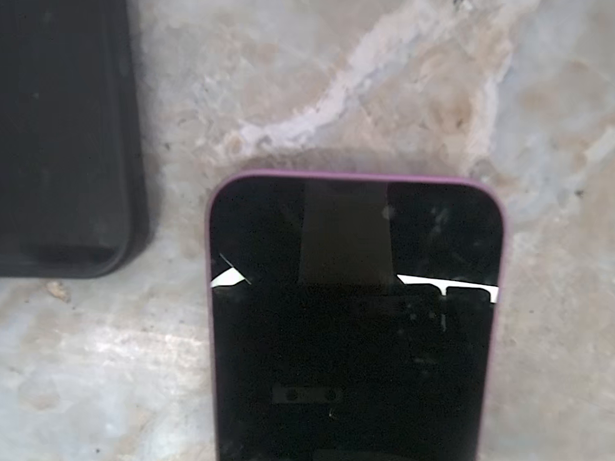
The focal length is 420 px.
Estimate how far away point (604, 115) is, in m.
0.103
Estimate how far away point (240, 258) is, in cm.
10.1
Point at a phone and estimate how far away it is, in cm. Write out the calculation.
Pixel: (357, 368)
Endpoints: (214, 416), (482, 416)
Span in the image = 482 - 214 = 268 px
Actual span ≈ 7.1 cm
Distance = focal length × actual span / span in the image = 420 × 7.1 / 268 = 11.1 cm
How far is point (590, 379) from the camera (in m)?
0.119
